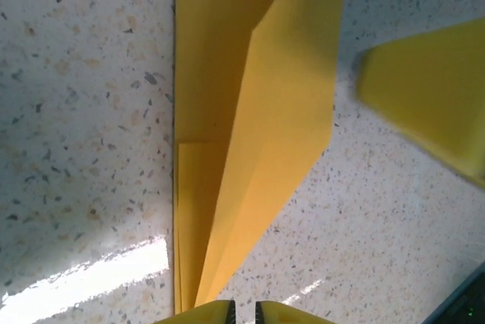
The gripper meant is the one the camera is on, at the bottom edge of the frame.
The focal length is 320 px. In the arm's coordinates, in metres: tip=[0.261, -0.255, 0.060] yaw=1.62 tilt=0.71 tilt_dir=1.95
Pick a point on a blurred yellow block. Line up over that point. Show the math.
Blurred yellow block: at (439, 90)
Spot straight below the gripper: (167, 254)
Error right in the picture ≈ 0.036 m
Error up in the picture ≈ 0.062 m
Picture right, in the arm's axes = (cos(yaw), sin(yaw)) = (cos(1.62), sin(1.62)) = (-0.049, 0.999)
Picture up, in the arm's axes = (-sin(yaw), cos(yaw)) = (-0.999, -0.049)
Move = error right · picture right + error up · picture up = 0.036 · (-0.049, 0.999) + 0.062 · (-0.999, -0.049) = (-0.064, 0.033) m
Goal = tip + move = (0.261, -0.255) + (-0.064, 0.033) = (0.197, -0.222) m
Length of the move = √((-0.064)² + 0.033²) = 0.072 m
Lined up already (within 0.02 m)? 0.072 ≥ 0.02, so no
